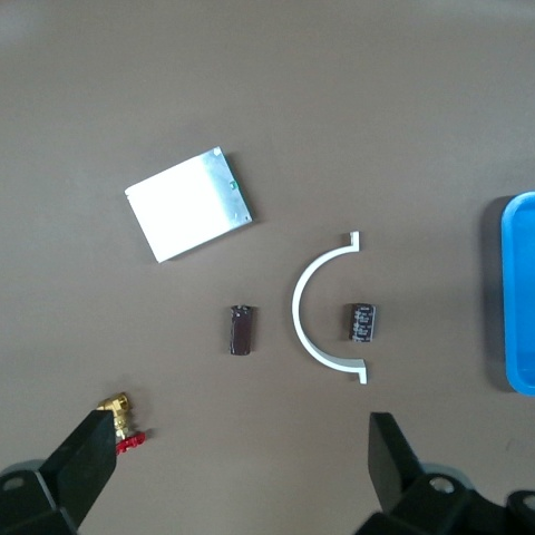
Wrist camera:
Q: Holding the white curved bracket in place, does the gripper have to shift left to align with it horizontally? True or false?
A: false
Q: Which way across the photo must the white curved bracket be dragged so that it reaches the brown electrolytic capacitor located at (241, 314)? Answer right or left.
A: left
